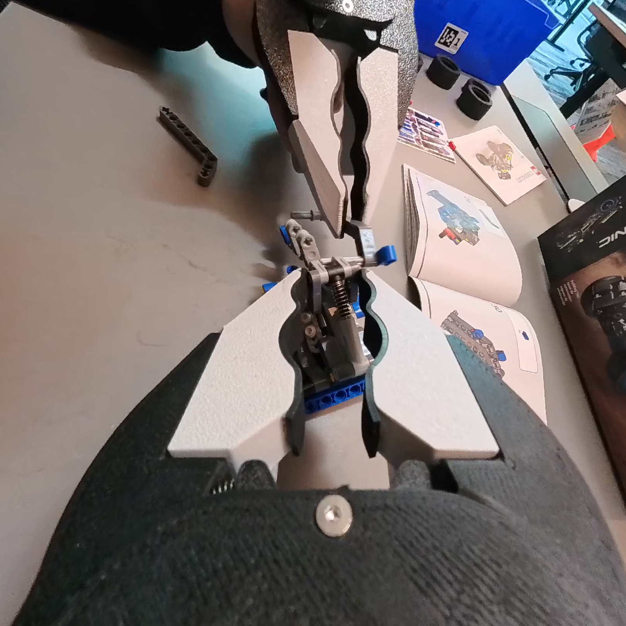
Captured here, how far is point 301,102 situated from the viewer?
15.2cm

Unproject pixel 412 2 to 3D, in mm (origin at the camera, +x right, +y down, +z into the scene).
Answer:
(57, -175, 162)

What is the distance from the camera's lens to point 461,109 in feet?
1.311

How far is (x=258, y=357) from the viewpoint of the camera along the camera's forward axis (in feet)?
0.285

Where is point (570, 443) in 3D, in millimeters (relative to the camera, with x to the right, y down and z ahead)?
(189, 94, 218)

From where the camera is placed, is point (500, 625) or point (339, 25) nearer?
point (500, 625)

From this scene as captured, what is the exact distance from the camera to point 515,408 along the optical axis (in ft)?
0.228

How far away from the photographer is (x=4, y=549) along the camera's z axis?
11.7 centimetres

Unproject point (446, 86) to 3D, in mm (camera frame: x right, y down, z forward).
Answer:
(190, -321, 409)

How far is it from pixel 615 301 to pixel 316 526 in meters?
0.308

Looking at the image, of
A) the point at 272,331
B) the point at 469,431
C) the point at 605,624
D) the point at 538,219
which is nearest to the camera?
the point at 605,624

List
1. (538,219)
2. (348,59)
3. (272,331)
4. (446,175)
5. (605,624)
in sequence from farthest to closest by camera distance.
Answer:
(538,219), (446,175), (348,59), (272,331), (605,624)

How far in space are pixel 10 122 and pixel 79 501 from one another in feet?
0.734

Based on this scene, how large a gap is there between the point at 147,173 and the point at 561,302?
35.4 centimetres

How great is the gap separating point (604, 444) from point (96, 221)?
0.378 m

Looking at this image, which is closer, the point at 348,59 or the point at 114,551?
the point at 114,551

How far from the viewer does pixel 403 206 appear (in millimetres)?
270

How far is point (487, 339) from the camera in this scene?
21.5 cm

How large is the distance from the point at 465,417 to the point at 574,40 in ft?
23.022

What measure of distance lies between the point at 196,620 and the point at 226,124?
27.4 cm

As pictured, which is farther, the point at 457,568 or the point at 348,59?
the point at 348,59

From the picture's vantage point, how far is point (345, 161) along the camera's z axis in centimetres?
19.8

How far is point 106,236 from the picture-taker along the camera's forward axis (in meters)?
0.172
